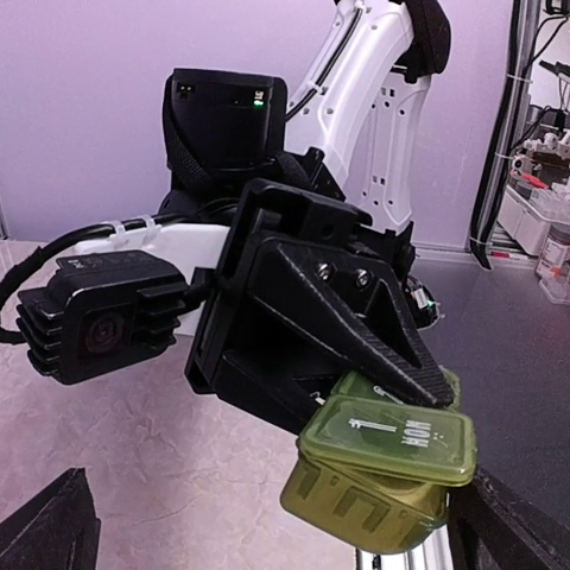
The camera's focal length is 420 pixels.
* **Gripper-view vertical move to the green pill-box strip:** up
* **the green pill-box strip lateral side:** right
